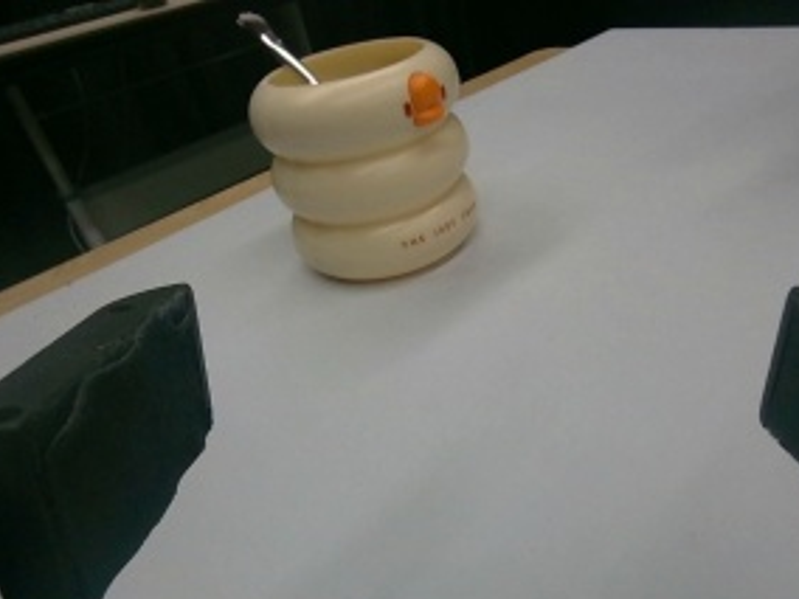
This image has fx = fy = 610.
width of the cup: 95 millimeters
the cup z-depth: 263 millimeters
